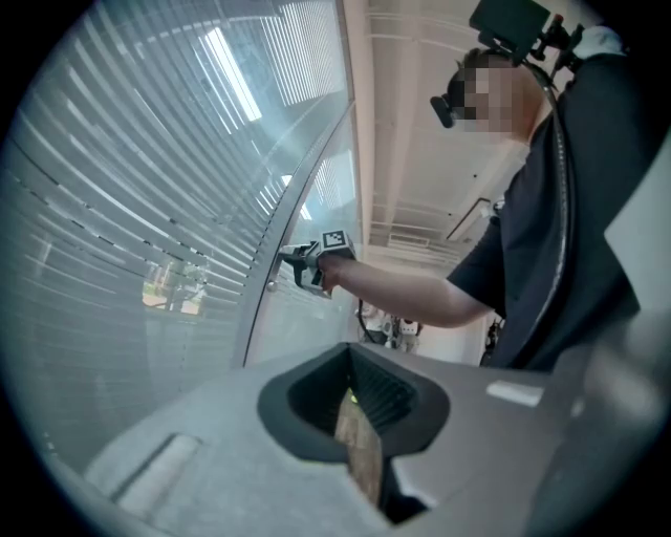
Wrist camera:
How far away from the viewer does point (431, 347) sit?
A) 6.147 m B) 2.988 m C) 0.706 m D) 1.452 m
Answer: B
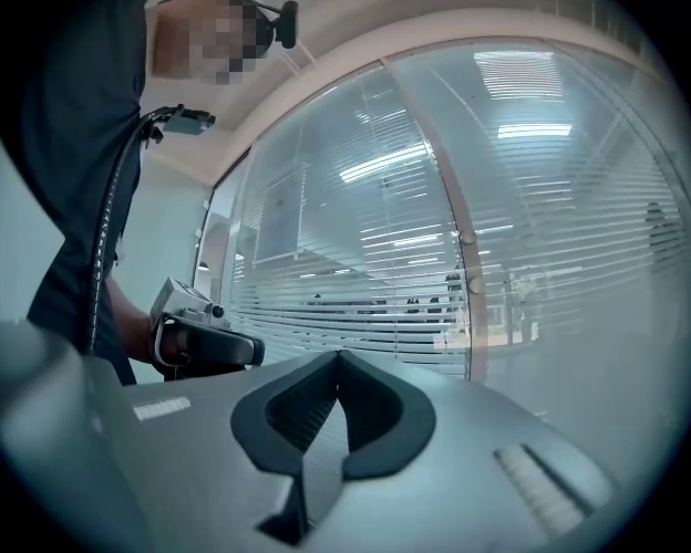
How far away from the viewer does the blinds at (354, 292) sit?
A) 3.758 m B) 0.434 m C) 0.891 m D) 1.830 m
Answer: B
